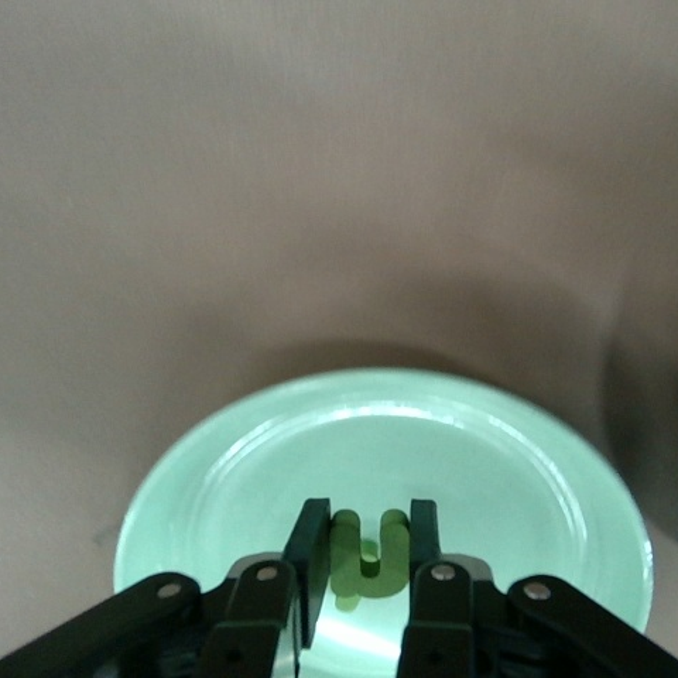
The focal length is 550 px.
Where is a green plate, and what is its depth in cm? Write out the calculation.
Pixel: (375, 441)
Opposite edges: (152, 471), (636, 508)
Apparent size = √((636 − 152)² + (508 − 471)²) = 485 px
Real size ≈ 16.3 cm
Distance = focal length × real size / apparent size = 550 × 16.3 / 485 = 18.5 cm
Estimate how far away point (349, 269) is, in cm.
18.6
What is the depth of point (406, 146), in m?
0.173
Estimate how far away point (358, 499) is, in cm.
21.0
